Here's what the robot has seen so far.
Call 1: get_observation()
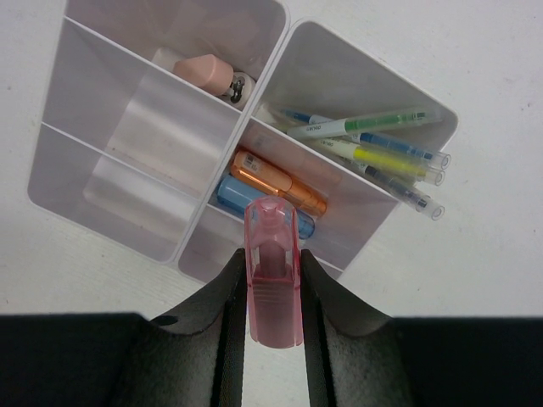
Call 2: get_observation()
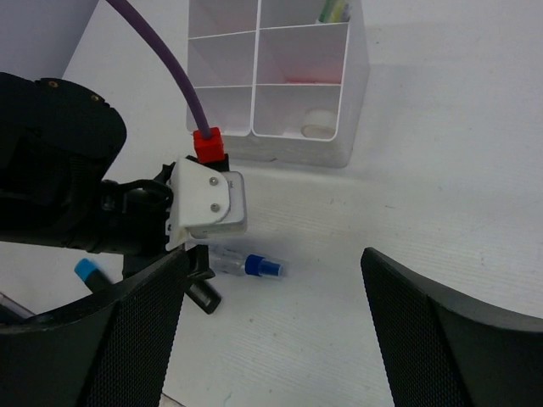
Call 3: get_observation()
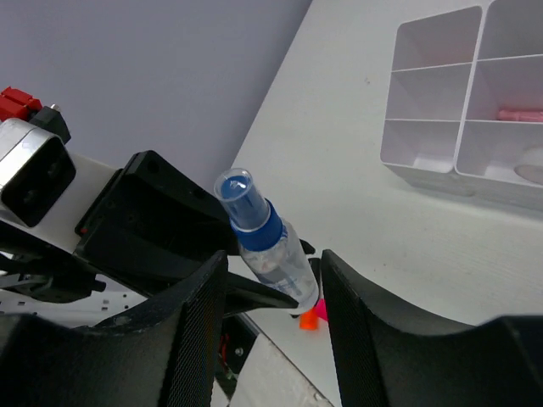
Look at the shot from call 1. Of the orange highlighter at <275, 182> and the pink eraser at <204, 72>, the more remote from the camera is the orange highlighter.
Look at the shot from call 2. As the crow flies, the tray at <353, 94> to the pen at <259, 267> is 208 mm.
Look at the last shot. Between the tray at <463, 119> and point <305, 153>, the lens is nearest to the tray at <463, 119>.
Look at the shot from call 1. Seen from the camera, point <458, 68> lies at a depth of 306 mm.
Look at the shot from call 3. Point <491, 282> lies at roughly 340 mm from the camera.
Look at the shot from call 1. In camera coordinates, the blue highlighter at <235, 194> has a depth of 258 mm.
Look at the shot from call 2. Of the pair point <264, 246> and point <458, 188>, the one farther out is point <264, 246>.
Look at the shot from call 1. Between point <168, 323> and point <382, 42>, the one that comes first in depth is point <168, 323>.
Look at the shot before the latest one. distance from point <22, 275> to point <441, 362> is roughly 666 mm
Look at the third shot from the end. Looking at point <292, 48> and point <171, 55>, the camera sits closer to point <292, 48>.
